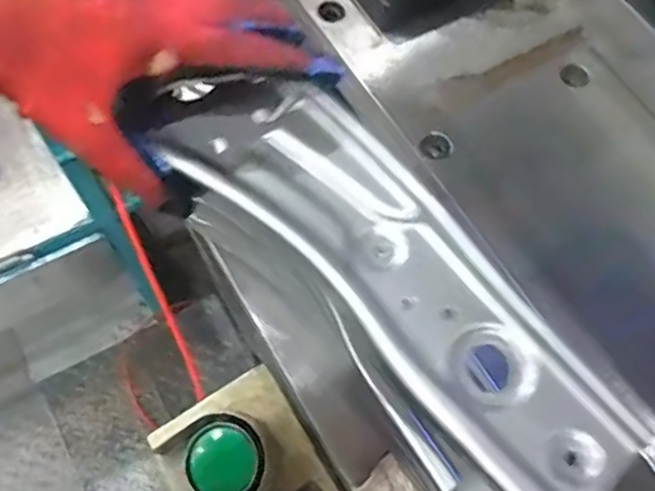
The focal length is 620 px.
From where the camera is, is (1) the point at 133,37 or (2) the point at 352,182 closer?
(1) the point at 133,37

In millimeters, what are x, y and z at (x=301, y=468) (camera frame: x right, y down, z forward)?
(-25, 213, 582)

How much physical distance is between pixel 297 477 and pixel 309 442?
0.114 ft

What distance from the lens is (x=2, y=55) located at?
0.952ft

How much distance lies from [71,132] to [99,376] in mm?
1304

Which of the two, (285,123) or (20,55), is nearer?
(20,55)

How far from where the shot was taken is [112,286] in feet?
5.31

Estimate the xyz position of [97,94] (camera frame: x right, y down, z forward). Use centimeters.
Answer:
(-10.9, -7.1, 29.8)

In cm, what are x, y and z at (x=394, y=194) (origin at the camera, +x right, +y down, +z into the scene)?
(3.7, -2.8, 34.3)

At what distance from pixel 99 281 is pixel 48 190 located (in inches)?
7.29

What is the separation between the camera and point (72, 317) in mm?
1600

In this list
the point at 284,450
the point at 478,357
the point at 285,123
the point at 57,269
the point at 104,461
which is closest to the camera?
the point at 478,357

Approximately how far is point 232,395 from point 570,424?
1.221 ft

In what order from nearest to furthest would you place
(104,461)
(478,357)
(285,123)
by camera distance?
(478,357), (285,123), (104,461)

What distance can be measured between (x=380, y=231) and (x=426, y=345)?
0.215ft

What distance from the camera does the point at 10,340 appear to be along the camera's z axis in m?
1.50

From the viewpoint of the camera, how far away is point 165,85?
31.2 cm

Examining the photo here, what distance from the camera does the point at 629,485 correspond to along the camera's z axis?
514 mm

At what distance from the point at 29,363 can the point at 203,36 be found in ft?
4.92

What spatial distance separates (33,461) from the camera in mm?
1388

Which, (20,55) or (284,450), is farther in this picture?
(284,450)

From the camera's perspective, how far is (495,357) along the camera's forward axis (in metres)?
0.32

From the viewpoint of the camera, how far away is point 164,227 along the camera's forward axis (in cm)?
176.2
